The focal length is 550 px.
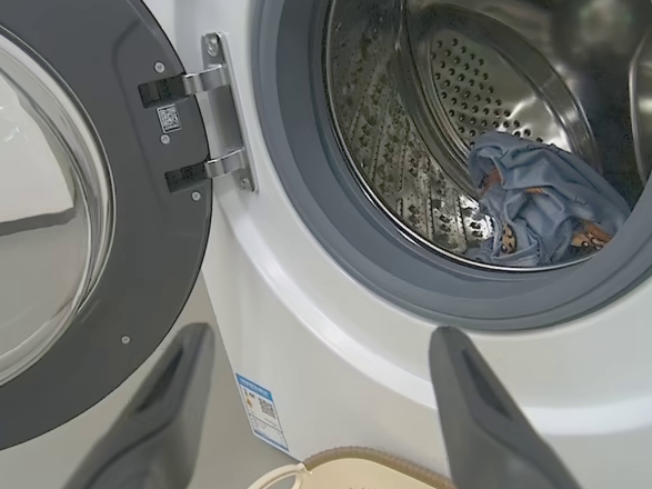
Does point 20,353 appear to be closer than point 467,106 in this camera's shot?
Yes

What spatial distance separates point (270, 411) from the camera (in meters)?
0.638

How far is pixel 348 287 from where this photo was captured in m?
0.475

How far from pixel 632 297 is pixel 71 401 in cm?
45.4

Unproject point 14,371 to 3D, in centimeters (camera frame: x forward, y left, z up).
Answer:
(44.2, 26.2, -10.8)

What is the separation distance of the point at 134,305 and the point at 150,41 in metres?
0.222

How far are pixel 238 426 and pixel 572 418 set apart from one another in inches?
19.05

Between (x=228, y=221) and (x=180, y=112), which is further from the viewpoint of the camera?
(x=228, y=221)

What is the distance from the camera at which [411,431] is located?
1.559ft

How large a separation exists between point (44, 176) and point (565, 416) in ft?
1.361

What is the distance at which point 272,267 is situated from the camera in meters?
0.513

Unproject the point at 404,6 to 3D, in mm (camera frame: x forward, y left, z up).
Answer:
(621, -90, 271)

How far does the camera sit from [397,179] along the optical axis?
63.5cm

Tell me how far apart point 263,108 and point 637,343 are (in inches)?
12.27

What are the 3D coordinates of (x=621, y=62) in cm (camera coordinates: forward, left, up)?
(53.5, -28.9, 17.7)

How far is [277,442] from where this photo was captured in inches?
26.16

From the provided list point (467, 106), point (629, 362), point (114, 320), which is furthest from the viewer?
point (467, 106)

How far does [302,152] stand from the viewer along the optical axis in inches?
17.85

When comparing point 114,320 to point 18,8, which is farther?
point 114,320

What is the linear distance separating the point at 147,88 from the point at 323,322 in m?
0.254

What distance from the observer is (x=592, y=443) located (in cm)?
36.0

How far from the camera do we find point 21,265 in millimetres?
416

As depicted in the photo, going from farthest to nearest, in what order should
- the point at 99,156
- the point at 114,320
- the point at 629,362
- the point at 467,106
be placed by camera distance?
the point at 467,106, the point at 114,320, the point at 99,156, the point at 629,362
